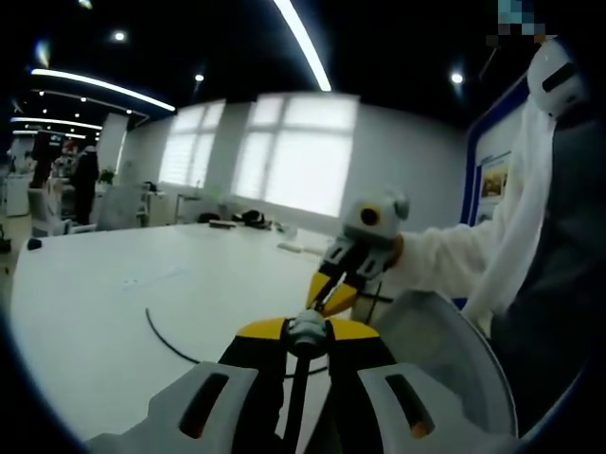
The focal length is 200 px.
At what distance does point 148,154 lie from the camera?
11.686 feet

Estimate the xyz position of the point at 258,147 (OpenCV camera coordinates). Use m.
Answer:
(-0.721, -1.209, 2.794)

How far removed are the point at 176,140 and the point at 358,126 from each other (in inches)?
139.37

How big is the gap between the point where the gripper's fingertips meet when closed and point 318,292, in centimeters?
9.3

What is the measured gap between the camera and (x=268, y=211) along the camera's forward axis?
2828 millimetres

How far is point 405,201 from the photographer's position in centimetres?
24.6

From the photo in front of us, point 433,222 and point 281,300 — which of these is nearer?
point 281,300

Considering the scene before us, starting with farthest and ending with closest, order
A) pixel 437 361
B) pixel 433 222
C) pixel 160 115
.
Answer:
pixel 160 115 > pixel 433 222 > pixel 437 361

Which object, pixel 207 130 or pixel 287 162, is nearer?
pixel 287 162

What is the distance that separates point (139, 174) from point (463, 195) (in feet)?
21.738

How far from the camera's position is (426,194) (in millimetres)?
2205

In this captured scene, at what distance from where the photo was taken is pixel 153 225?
2.667 m

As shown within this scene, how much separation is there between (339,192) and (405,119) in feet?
4.627

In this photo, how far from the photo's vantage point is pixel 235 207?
2.561 m

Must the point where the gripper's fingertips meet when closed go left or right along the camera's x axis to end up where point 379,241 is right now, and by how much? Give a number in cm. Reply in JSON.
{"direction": "right", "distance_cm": 9.4}

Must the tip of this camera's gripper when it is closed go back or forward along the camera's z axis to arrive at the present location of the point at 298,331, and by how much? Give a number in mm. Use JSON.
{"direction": "back", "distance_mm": 24}

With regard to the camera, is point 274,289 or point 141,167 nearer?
point 274,289

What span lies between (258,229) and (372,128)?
1.966 meters

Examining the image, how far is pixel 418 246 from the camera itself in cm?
29.4

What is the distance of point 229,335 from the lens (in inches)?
14.90

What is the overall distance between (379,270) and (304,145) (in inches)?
104.84

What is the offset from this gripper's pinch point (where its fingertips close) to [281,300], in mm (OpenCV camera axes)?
(-80, 173, 488)

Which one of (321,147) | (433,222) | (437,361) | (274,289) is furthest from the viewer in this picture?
(321,147)

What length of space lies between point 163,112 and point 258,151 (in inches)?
127.50

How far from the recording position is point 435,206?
2.178 meters

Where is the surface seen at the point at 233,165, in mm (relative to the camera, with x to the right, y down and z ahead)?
(-1146, -970, 2926)

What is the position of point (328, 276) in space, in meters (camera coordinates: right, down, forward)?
(0.026, 0.057, 0.226)
